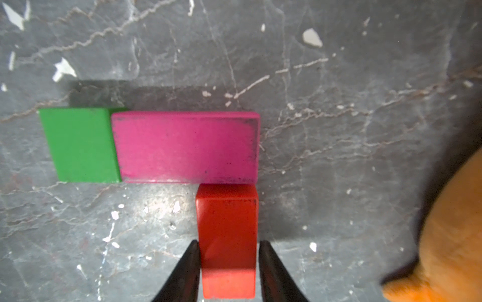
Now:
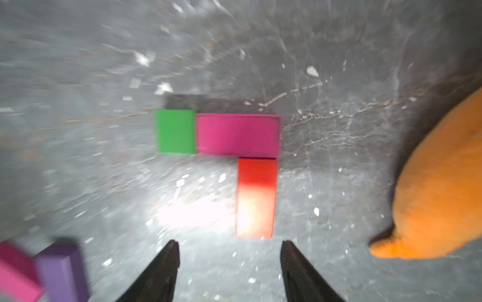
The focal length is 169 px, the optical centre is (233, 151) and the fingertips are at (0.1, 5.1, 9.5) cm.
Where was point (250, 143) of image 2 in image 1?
[210, 162]
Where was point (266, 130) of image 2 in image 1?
[235, 140]
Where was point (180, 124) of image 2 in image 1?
[87, 134]
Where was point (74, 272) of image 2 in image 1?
out of view
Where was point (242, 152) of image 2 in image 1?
[199, 177]
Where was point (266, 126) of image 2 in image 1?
[234, 133]
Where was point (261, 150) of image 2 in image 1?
[229, 172]
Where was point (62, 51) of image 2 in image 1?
out of view
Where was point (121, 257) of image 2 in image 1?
out of view
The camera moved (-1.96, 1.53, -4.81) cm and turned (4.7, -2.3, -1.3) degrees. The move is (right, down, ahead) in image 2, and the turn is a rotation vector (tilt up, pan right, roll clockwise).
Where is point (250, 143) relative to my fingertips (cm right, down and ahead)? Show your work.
Match in image 1: (210, 162)
Lens distortion: small
Without the rotation = (210, 162) rotated by (-4.7, 2.3, 1.3) degrees = (216, 175)
Parallax in x = 216 - 250 = -34 px
Pixels from centre = 216 - 233 = -17 px
Depth = (focal length * move right - pixels from centre * move ahead) / parallax = (169 * (-1.96) - (-17) * (-4.81)) / (-34) = (-331.24 - 81.77) / (-34) = -413.01 / (-34) = 12.1 cm
Right of the camera = (x - centre x) * depth / focal length = (250 - 233) * 12.1 / 169 = 1.2 cm
Down from the camera = (y - centre y) * depth / focal length = (143 - 151) * 12.1 / 169 = -0.6 cm
From the fingertips = (right, down, depth) - fingertips = (1.2, -0.6, 12.1) - (0.1, 5.1, 9.5) = (1.1, -5.7, 2.6) cm
Would closing now pinch that exact spot? no
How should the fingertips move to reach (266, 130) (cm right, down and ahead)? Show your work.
Match in image 1: (235, 140)
Lens distortion: small
Without the rotation = (235, 140) rotated by (-4.7, 2.3, 1.3) degrees = (242, 154)
Parallax in x = 242 - 266 = -24 px
Pixels from centre = 242 - 233 = 9 px
Depth = (focal length * move right - pixels from centre * move ahead) / parallax = (169 * (-1.96) - 9 * (-4.81)) / (-24) = (-331.24 - (-43.29)) / (-24) = -287.95 / (-24) = 12.0 cm
Right of the camera = (x - centre x) * depth / focal length = (266 - 233) * 12.0 / 169 = 2.3 cm
Down from the camera = (y - centre y) * depth / focal length = (130 - 151) * 12.0 / 169 = -1.5 cm
From the fingertips = (right, down, depth) - fingertips = (2.3, -1.5, 12.0) - (0.1, 5.1, 9.5) = (2.2, -6.6, 2.5) cm
Would closing now pinch that exact spot? no
